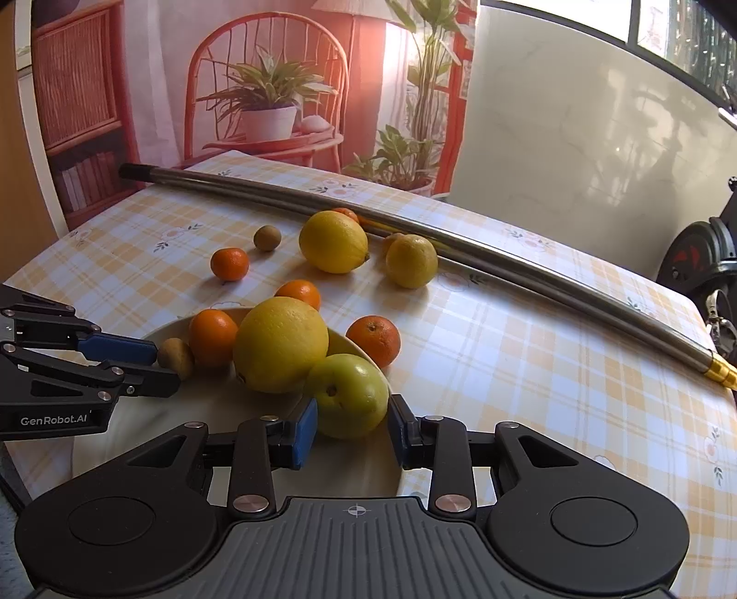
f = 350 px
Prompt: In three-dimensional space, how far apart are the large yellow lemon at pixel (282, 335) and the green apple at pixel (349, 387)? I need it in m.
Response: 0.048

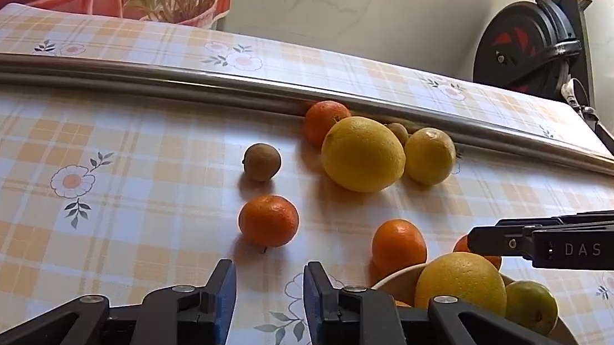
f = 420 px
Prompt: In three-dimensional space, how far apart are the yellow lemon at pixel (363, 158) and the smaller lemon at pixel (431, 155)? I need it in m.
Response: 0.075

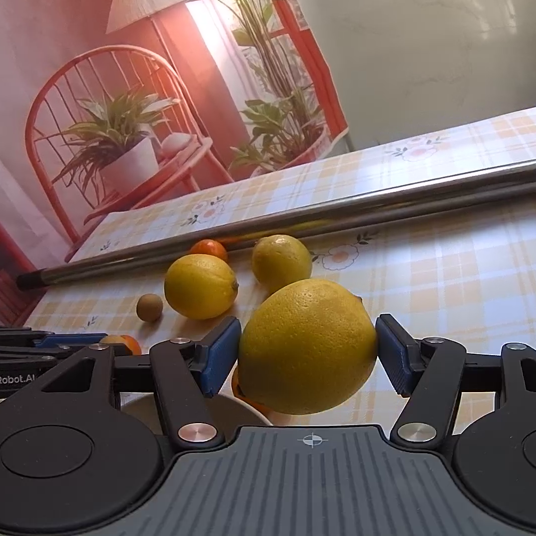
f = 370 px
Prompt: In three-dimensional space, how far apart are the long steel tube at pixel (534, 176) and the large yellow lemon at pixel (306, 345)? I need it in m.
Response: 0.238

